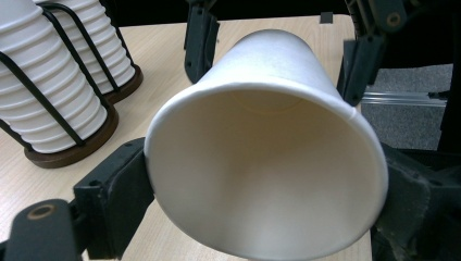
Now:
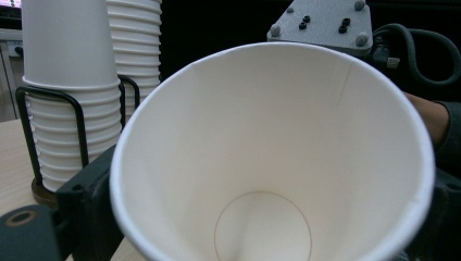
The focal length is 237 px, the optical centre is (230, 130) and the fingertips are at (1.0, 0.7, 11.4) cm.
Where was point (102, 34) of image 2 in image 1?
out of view
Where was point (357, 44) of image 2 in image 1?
out of view
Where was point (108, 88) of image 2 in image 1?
[28, 21]
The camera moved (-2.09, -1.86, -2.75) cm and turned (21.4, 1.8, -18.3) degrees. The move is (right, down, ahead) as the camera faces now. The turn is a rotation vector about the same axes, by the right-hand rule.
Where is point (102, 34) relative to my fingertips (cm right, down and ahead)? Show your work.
Same point in image 1: out of view, so can't triangulate
Estimated depth ≈ 23.3 cm
Right of the camera ≈ -12.7 cm
Down from the camera ≈ -9.6 cm
Offset = (right, down, depth) - fingertips = (-12.7, -9.6, 23.3) - (1.0, 0.7, 11.4) = (-13.7, -10.3, 11.9) cm
Between the fingers? no
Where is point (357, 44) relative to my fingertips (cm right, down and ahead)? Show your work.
Same point in image 1: out of view, so can't triangulate
Estimated depth ≈ 12.8 cm
Right of the camera = (x - centre x) * depth / focal length = (357 - 230) * 12.8 / 237 = 6.9 cm
Down from the camera = (y - centre y) * depth / focal length = (44 - 130) * 12.8 / 237 = -4.6 cm
Offset = (right, down, depth) - fingertips = (6.9, -4.6, 12.8) - (1.0, 0.7, 11.4) = (5.9, -5.3, 1.4) cm
Between the fingers? no
